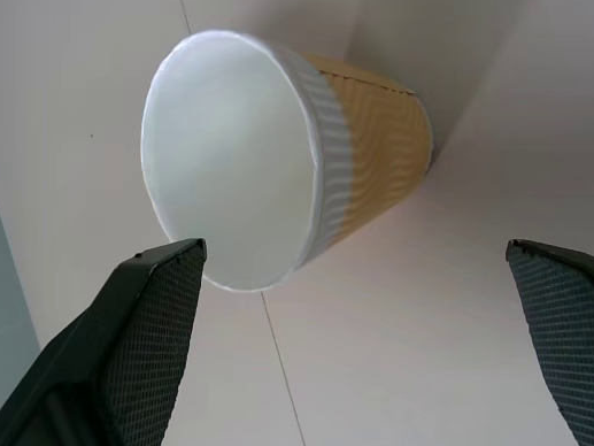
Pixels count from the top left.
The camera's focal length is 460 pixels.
the spot at [402, 417] z distance from camera - 232 millimetres
the spot at [440, 61] depth (from camera) - 174 millimetres
further back: the spot at [293, 423] or the spot at [315, 131] - the spot at [293, 423]
viewer distance to the spot at [399, 204] - 199 millimetres
distance camera to the spot at [163, 348] - 78 millimetres
distance between the spot at [399, 204] and the spot at [163, 348] - 142 millimetres
